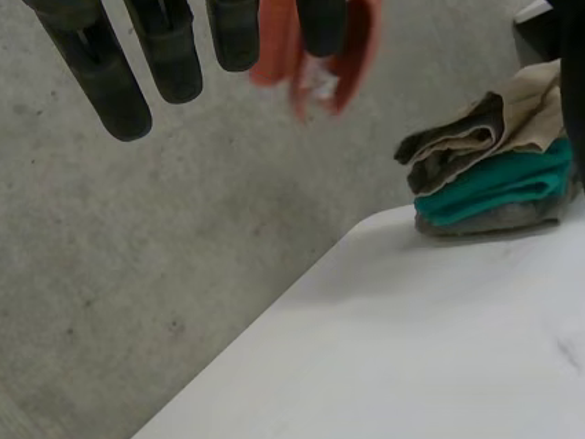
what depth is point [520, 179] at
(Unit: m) 0.575 metres
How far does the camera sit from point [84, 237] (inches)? 27.3 inches
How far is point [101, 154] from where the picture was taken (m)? 0.727 metres
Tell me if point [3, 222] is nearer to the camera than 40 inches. Yes
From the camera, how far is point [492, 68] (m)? 1.485 metres
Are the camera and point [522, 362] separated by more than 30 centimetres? Yes
